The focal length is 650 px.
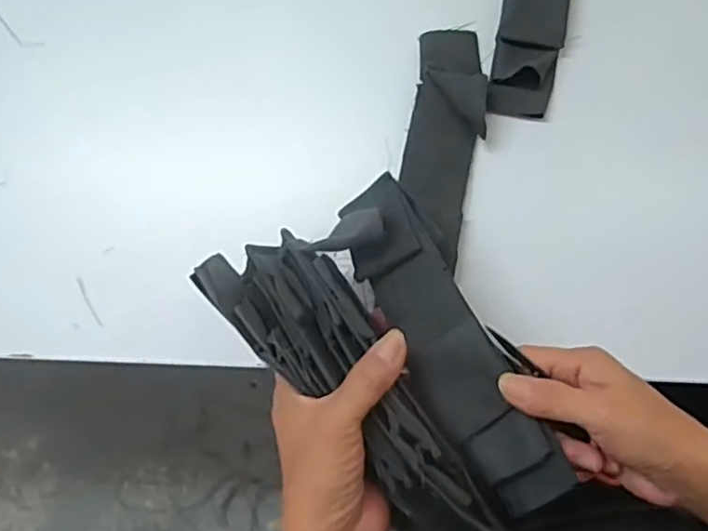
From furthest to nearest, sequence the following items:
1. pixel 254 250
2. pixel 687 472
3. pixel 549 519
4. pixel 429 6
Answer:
pixel 429 6, pixel 549 519, pixel 254 250, pixel 687 472

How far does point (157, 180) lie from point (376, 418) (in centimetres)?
25.6

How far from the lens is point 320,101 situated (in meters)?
0.495

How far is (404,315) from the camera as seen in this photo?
370 millimetres

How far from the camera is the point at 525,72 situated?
41.6 cm

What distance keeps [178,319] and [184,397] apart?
80.3cm

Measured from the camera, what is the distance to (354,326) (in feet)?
1.129

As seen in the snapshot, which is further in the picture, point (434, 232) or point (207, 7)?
point (207, 7)

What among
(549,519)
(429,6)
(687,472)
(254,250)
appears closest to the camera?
(687,472)

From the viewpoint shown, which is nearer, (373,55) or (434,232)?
(434,232)

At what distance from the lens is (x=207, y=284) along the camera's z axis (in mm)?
345

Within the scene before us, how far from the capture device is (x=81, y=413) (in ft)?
4.142

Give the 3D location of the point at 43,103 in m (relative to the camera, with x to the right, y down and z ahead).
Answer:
(-0.216, -0.118, 0.494)

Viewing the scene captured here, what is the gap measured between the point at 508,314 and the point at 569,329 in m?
0.042

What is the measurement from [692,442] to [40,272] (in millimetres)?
421

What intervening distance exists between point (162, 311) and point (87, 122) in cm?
14.8

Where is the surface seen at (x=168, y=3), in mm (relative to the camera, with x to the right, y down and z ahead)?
(-135, -199, 498)

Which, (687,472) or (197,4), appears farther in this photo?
(197,4)

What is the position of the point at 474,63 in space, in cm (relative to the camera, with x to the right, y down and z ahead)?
(8.7, -14.3, 43.8)

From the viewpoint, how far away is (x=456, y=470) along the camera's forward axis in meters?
0.342

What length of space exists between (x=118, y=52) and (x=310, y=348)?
29.1 cm

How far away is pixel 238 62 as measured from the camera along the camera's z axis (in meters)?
0.497

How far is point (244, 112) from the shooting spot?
498mm
